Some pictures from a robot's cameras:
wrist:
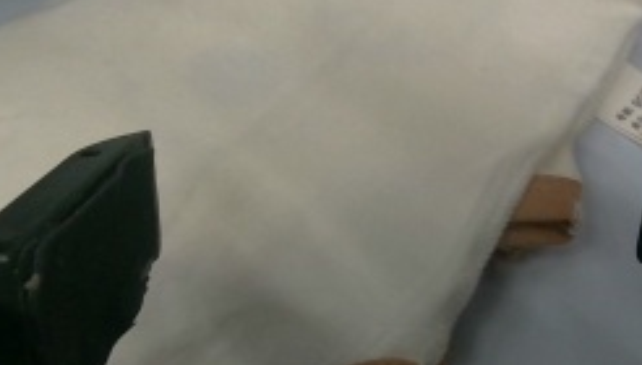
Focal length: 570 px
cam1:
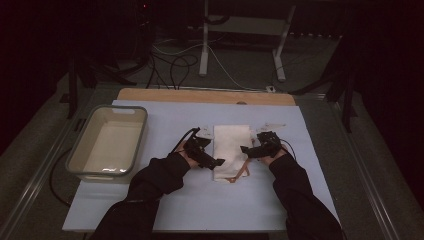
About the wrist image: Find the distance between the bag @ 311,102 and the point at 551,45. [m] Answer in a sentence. The bag @ 311,102 and the point at 551,45 sit about 0.061 metres from each other.
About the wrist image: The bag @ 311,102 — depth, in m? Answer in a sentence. The bag @ 311,102 has a depth from the camera of 0.136 metres.
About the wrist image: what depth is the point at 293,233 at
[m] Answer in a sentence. From where the picture was taken, the point at 293,233 is about 0.120 metres away.
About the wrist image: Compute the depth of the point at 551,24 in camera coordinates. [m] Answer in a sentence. The range from the camera to the point at 551,24 is 0.137 metres.
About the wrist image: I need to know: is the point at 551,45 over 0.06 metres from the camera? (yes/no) yes
